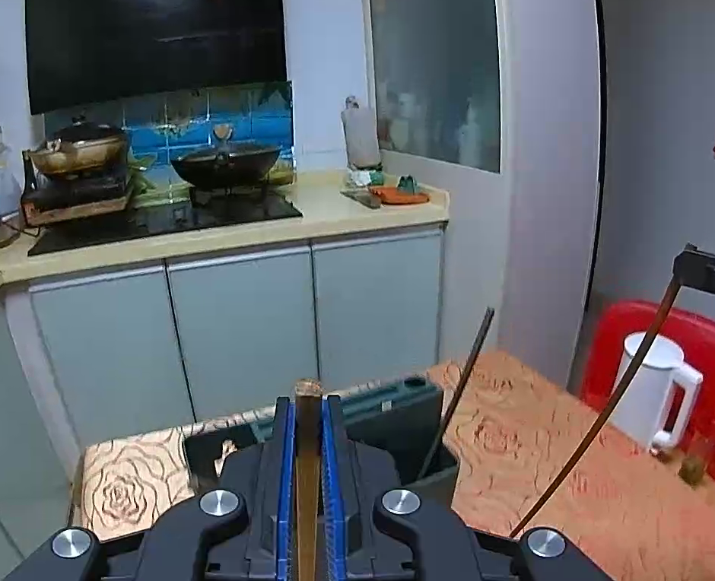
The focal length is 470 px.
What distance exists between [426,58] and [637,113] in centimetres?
137.8

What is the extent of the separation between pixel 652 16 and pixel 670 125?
536 mm

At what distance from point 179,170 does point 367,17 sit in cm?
91.2

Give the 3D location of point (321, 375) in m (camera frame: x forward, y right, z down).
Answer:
(1.316, -0.101, 0.241)

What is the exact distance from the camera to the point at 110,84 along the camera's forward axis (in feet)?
3.940

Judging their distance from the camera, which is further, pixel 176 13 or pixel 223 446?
pixel 176 13

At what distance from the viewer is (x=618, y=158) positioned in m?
2.084

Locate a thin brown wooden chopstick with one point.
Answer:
(306, 523)

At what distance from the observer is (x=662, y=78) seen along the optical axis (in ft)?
5.541

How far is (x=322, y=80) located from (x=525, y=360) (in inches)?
45.18

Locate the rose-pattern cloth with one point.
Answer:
[629,523]

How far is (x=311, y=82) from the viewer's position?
5.058 feet

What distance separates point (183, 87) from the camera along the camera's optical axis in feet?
4.247

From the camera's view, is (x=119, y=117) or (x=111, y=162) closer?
(x=111, y=162)

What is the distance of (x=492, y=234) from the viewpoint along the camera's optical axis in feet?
3.577

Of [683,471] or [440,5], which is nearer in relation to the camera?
[683,471]

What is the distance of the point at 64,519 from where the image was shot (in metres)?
1.014

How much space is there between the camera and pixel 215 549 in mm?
67

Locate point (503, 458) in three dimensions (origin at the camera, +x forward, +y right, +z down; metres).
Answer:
(0.518, 0.178, 0.198)
